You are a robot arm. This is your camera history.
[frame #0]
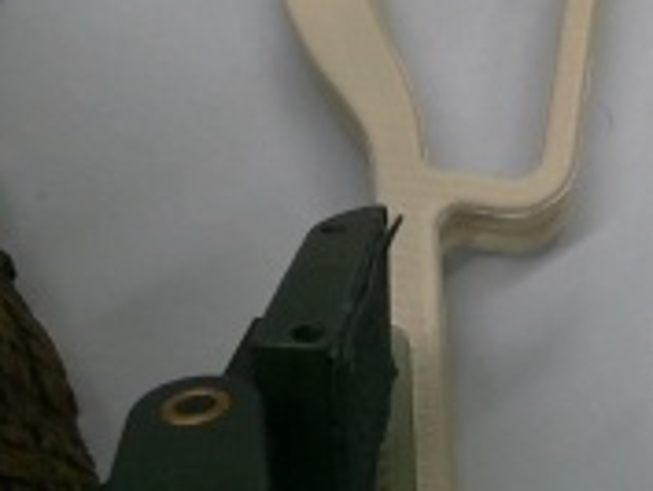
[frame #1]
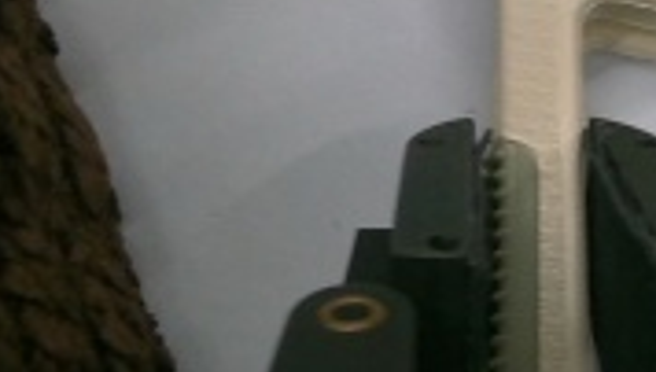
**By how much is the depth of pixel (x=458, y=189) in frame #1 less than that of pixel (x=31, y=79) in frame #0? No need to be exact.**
106 millimeters

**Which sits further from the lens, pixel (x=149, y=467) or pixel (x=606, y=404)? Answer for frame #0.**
pixel (x=606, y=404)

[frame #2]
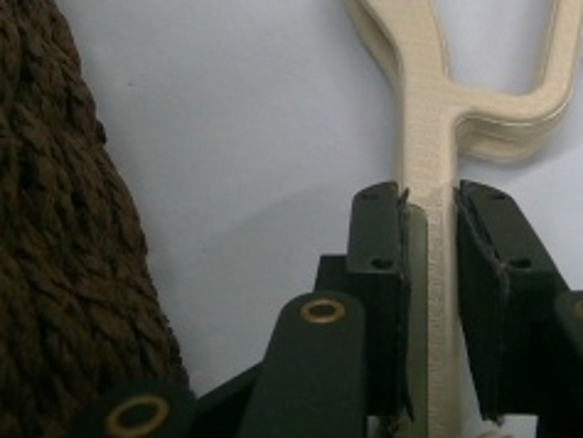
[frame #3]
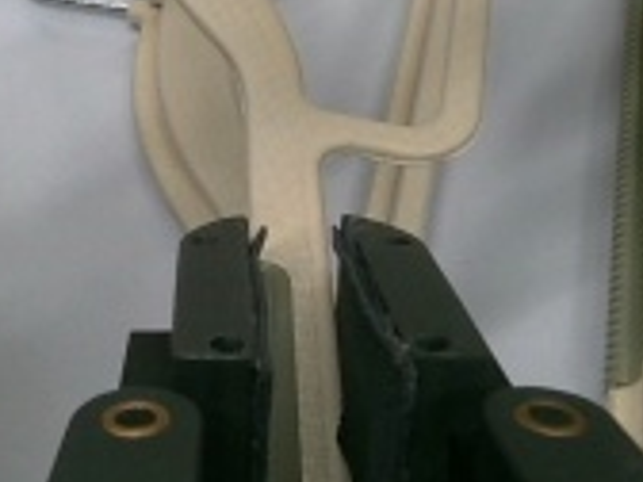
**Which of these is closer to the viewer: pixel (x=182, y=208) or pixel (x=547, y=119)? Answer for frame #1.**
pixel (x=547, y=119)

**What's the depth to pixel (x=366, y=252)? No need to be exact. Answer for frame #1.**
about 83 millimeters

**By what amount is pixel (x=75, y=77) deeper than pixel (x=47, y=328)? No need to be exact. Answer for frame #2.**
about 45 millimeters

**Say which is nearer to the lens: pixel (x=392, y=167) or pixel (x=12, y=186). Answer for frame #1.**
pixel (x=12, y=186)

